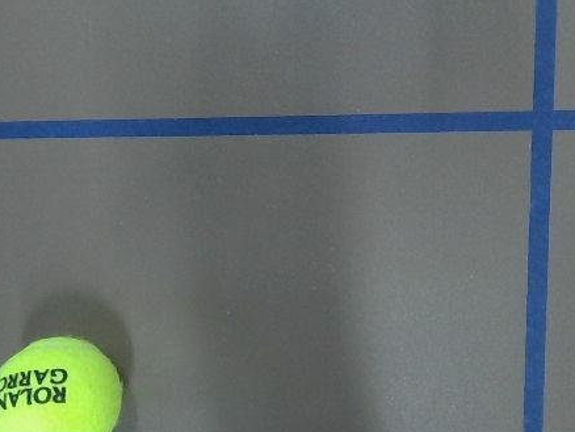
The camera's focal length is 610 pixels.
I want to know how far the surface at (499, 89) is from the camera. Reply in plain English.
About 31.3 centimetres from the camera.
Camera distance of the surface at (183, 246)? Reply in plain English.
I'd estimate 34.5 centimetres.
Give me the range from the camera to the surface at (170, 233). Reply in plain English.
Maybe 34.6 centimetres.
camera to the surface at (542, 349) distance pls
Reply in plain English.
Around 32.5 centimetres.
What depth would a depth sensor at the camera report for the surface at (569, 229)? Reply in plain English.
Approximately 31.6 centimetres.
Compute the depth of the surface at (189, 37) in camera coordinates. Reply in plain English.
Around 33.2 centimetres.
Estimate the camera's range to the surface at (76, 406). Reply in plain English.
It's 30.2 centimetres away.
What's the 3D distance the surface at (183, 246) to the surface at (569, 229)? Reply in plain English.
Around 20.8 centimetres, point to point.
